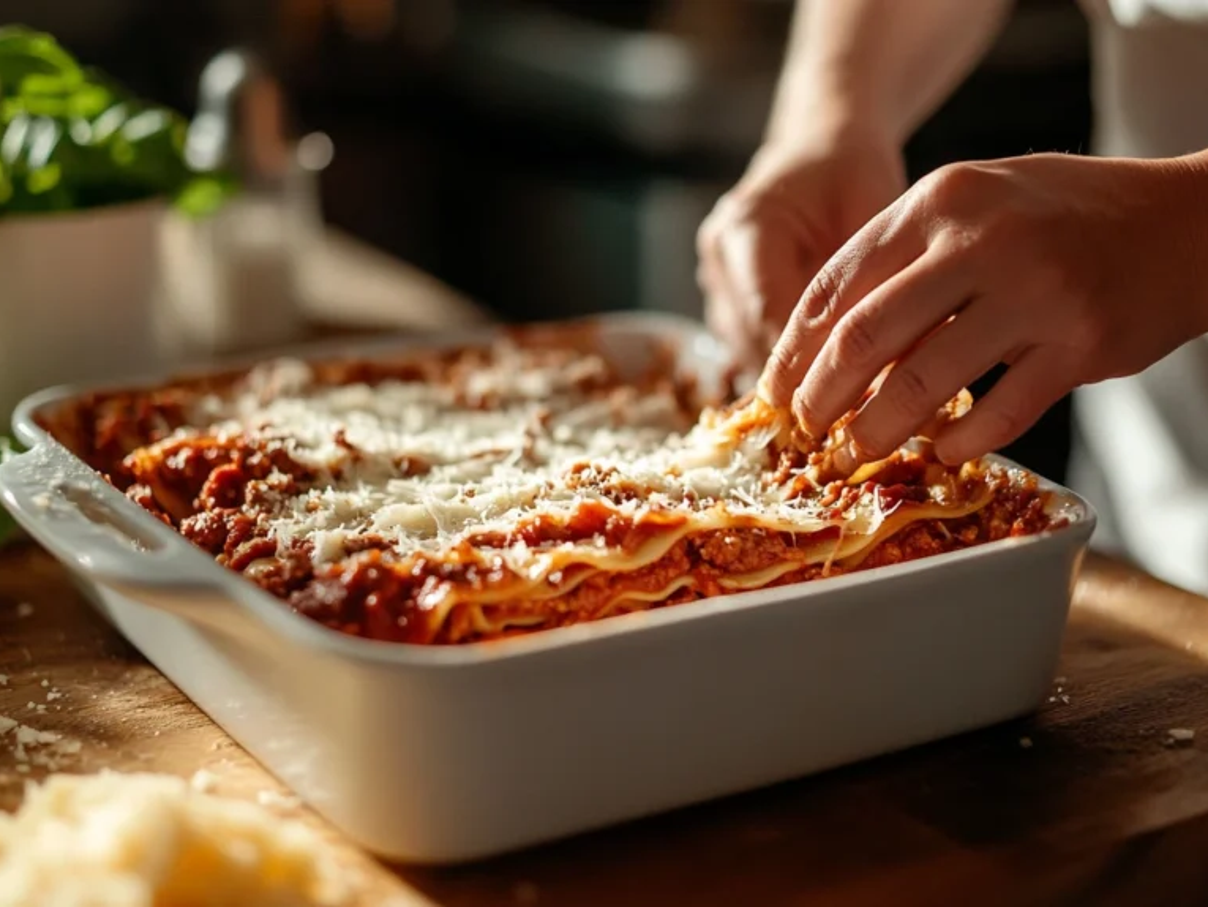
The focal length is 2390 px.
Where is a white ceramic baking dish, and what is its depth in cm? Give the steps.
Pixel: (575, 680)
Endpoints: (98, 607), (1044, 688)
Size in pixels = sqrt((1044 - 98)^2 + (688 - 607)^2) = 949 px
Real size ≈ 29.2 cm
Depth = focal length * real size / size in pixels = 2390 * 29.2 / 949 = 73.5 cm
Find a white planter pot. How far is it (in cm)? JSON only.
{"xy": [35, 305], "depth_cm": 106.3}
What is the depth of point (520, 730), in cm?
70.8
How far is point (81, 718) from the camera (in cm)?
81.5
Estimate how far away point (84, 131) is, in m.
1.078
